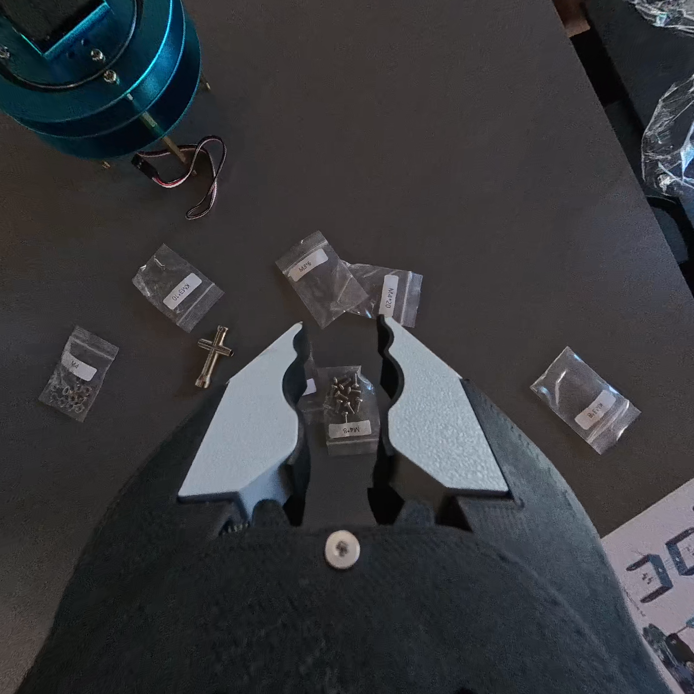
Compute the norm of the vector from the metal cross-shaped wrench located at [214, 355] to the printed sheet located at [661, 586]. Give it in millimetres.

About 336 mm.

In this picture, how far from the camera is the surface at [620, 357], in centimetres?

About 20.3 cm.

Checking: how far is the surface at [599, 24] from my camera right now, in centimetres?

About 21.6 cm.

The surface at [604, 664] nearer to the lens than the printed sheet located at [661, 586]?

Yep.

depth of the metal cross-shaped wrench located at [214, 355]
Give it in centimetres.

About 20.9 cm.

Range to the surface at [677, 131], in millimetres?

About 208 mm.

